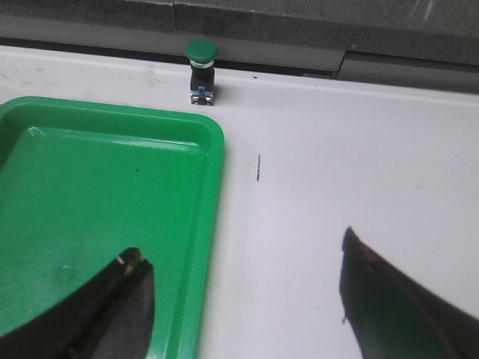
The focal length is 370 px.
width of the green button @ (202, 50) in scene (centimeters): 3.6
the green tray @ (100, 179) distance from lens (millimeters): 408
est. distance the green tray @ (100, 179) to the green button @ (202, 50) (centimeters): 18.9
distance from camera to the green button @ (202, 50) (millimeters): 435
